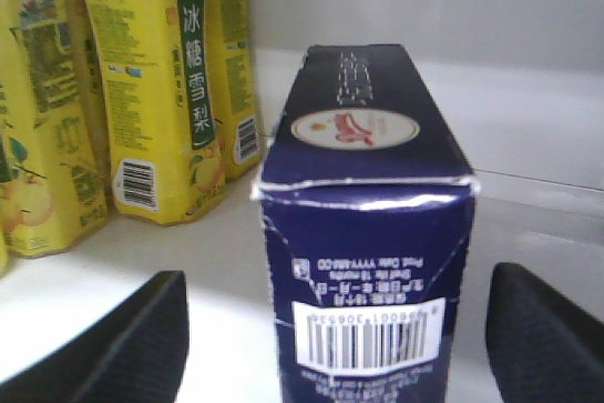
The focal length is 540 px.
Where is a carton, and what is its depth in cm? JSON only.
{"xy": [364, 288], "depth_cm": 10.7}
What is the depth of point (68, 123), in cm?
29.4
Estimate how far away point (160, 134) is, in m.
0.311
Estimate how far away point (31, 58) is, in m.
0.267
